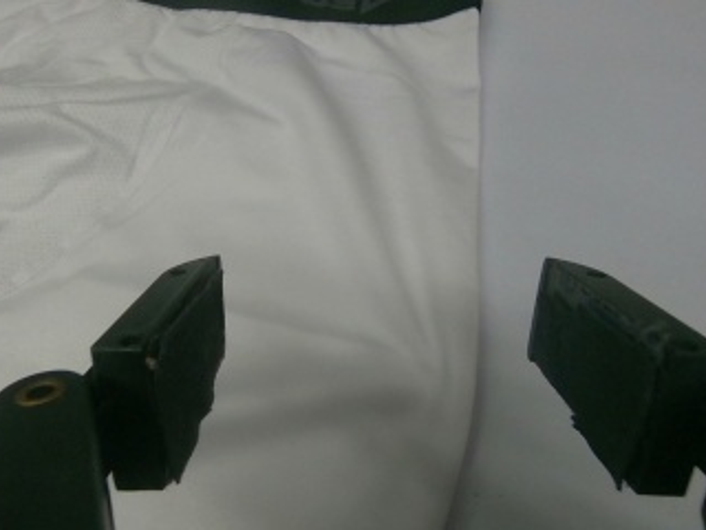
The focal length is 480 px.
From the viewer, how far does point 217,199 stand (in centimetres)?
18.7

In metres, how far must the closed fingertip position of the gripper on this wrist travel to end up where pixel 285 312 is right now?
0.06

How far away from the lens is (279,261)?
17.1 cm

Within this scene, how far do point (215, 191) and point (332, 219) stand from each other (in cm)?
5.0

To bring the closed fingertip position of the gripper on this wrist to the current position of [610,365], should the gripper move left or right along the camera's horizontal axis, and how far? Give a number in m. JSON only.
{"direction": "right", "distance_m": 0.037}

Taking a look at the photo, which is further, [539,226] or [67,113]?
[67,113]

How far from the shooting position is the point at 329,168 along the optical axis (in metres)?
0.19

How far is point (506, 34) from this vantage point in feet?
0.77

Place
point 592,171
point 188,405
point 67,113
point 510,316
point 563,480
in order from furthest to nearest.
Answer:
point 67,113 → point 592,171 → point 510,316 → point 563,480 → point 188,405

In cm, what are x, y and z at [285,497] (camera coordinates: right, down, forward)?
(-1.8, 6.3, 12.9)

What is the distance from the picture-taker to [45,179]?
0.20 metres

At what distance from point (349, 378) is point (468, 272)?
0.06m

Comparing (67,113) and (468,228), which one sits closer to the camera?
(468,228)

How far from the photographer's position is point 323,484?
131mm

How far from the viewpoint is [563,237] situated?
171 millimetres

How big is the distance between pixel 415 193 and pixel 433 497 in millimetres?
106

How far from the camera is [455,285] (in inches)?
6.42

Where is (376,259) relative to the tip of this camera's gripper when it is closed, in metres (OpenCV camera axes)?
(0.005, -0.008, 0.057)

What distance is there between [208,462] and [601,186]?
166mm

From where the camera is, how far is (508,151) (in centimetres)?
19.5

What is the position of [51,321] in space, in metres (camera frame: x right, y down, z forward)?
(-0.104, 0.019, 0.160)

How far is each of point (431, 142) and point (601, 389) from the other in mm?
139

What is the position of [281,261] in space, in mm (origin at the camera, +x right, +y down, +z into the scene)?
(-26, -1, 171)

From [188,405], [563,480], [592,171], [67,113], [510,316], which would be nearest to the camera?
[188,405]

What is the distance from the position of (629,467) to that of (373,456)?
74 mm

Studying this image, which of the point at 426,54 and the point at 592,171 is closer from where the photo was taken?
the point at 592,171

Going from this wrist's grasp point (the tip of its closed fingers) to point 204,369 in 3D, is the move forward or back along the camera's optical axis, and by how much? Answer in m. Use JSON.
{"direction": "back", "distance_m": 0.030}
